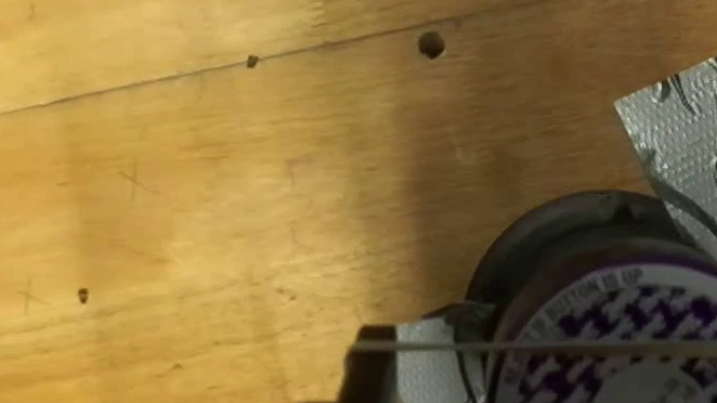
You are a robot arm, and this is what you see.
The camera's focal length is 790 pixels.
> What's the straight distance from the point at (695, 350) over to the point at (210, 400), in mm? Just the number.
211
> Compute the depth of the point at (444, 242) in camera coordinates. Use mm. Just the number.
294
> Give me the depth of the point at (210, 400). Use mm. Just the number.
314
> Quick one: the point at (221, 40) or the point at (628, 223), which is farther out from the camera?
point at (221, 40)
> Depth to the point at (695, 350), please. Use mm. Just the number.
149
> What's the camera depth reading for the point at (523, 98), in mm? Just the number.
288
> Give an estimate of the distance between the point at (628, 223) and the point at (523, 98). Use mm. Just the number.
61
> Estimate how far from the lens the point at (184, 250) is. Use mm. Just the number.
318
